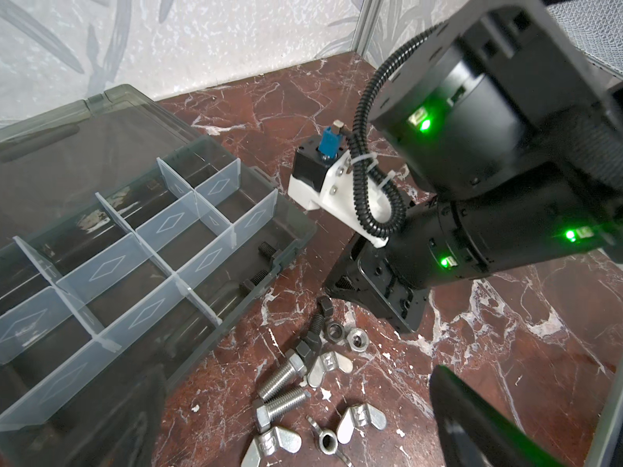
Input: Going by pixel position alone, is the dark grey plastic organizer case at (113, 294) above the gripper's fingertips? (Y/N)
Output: Y
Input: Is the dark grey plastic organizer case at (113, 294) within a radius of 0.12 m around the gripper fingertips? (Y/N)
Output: N
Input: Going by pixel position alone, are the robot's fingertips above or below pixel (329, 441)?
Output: above
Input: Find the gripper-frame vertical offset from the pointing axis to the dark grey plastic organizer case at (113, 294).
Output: 0.093 m down
